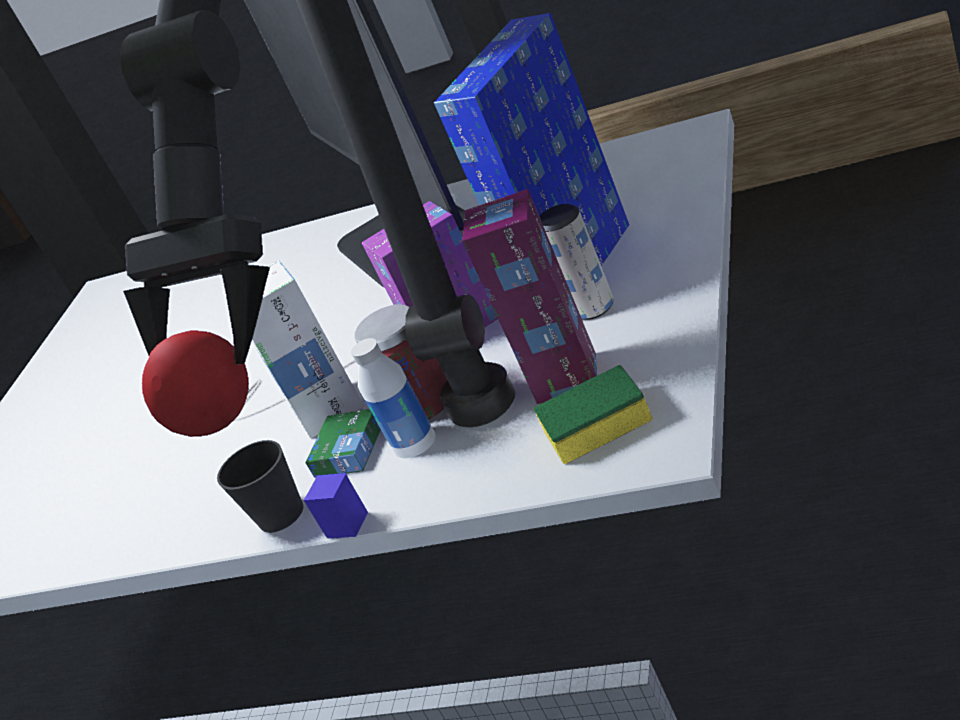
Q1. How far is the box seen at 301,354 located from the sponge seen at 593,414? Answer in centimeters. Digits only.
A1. 38

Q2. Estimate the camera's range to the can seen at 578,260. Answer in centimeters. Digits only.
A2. 149

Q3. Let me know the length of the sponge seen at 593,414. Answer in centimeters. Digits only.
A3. 10

